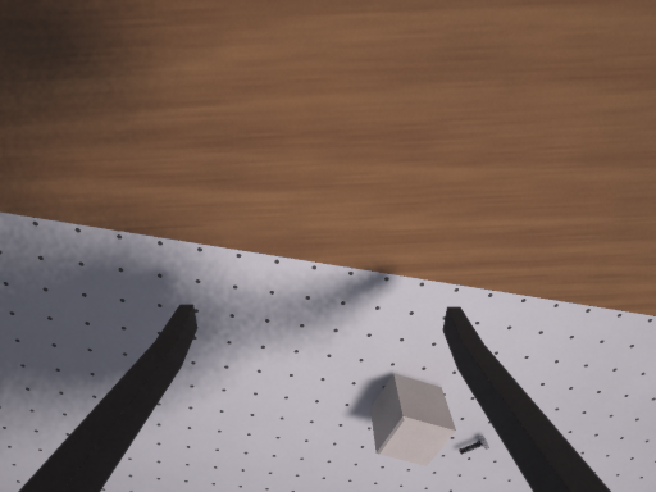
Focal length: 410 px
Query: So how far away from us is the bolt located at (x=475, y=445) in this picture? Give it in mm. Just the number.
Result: 230
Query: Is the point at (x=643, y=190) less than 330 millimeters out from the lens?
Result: yep
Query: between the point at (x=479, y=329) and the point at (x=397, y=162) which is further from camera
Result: point at (x=479, y=329)
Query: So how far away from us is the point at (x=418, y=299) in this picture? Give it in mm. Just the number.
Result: 186
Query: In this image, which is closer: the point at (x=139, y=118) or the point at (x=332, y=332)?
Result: point at (x=139, y=118)
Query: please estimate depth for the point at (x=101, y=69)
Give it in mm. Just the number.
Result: 138
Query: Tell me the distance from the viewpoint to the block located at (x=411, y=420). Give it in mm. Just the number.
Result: 184
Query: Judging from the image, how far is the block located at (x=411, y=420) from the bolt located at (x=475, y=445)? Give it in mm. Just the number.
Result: 72
